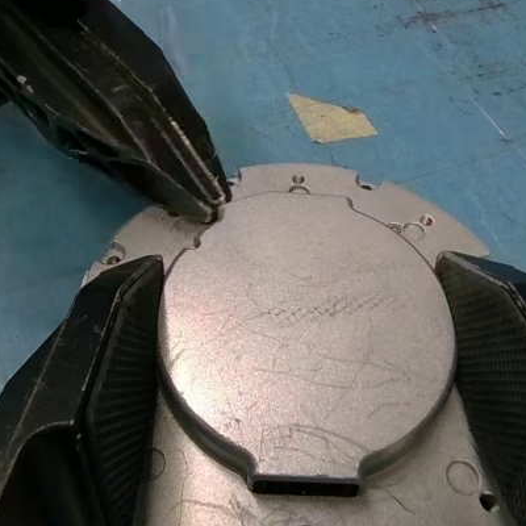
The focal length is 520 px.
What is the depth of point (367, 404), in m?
0.08
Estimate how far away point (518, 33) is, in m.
0.23
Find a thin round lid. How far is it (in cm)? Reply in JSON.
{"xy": [307, 328], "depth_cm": 9.2}
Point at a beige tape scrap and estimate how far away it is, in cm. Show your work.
Location: (333, 119)
Endpoints: (298, 116), (376, 135)
Apparent size = sqrt((376 - 298)**2 + (135 - 116)**2) = 80 px
Physical size ~ 3.0 cm
Distance from the camera = focal length * physical size / apparent size = 520 * 3.0 / 80 = 19.5 cm
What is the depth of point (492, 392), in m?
0.08
